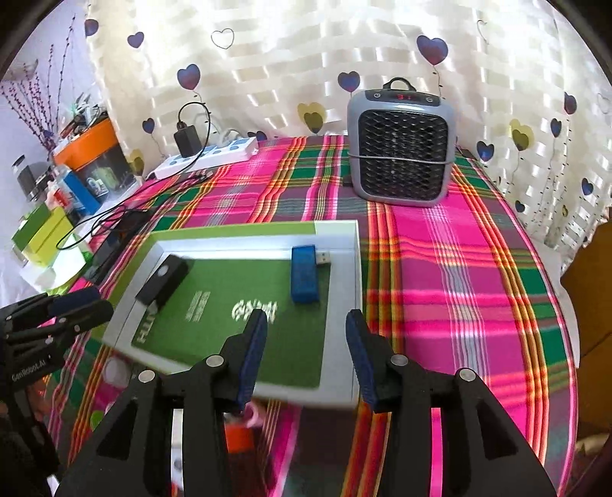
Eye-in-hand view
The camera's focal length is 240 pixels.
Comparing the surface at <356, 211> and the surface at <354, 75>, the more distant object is the surface at <354, 75>.
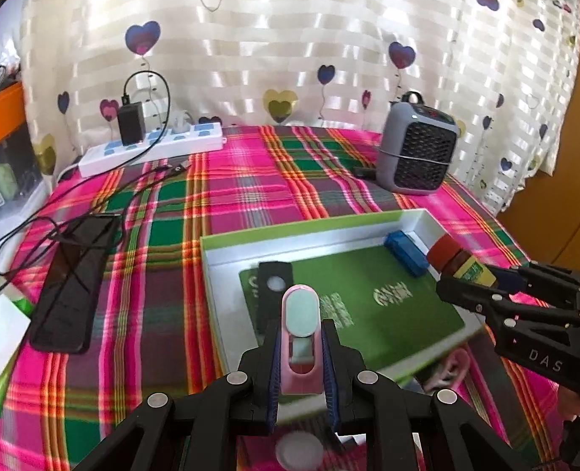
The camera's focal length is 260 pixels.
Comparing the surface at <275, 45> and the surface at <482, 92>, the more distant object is the surface at <482, 92>.
